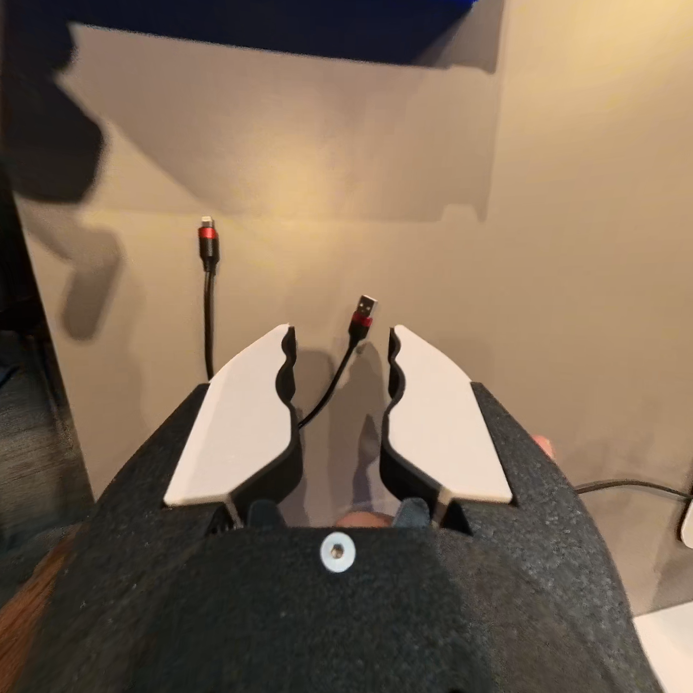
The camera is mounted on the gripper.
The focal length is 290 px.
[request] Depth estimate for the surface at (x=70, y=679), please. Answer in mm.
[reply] 38 millimetres
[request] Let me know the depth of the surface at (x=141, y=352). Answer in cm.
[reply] 18.9 centimetres
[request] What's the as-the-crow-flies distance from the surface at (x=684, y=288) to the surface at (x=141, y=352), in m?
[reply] 0.430 metres
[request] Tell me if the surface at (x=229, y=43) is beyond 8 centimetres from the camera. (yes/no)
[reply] Yes
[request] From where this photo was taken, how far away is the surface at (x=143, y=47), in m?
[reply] 0.159 metres
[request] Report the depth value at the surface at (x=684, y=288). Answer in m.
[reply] 0.249 metres
